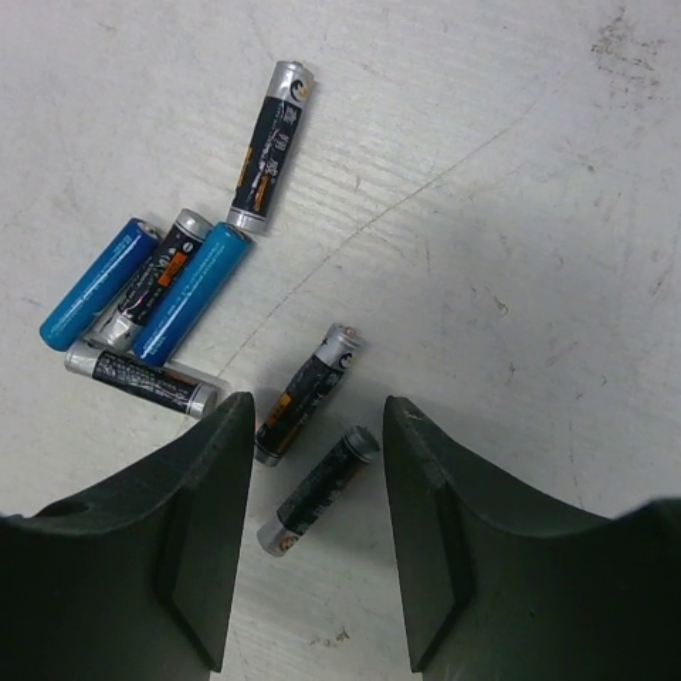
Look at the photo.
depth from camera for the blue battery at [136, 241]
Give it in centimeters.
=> approximately 14.5 centimeters
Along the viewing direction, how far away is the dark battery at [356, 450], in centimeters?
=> approximately 14.8 centimeters
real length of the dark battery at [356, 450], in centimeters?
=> approximately 4.5 centimeters
